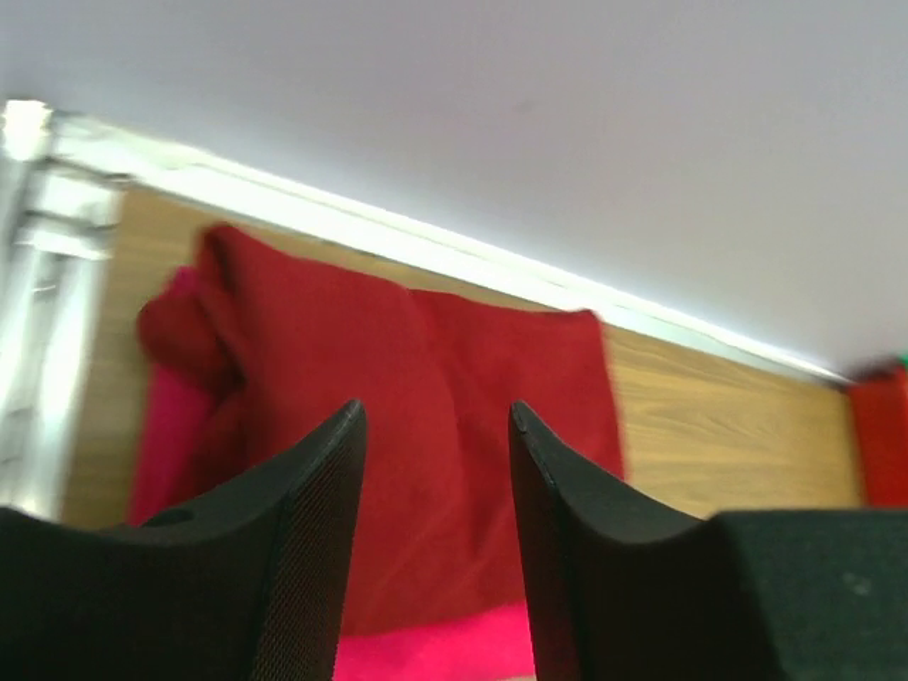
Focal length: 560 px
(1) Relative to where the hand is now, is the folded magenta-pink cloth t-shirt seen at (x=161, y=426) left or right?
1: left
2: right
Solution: 1
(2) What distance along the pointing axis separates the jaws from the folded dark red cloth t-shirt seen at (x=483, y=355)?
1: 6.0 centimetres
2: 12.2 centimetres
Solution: 2
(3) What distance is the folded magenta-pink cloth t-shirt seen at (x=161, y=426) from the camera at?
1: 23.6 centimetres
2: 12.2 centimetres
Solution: 1
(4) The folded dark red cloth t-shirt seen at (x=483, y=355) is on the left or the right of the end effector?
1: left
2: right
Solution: 2
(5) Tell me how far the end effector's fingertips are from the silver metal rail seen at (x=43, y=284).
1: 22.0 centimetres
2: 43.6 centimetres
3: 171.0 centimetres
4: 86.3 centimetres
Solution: 1
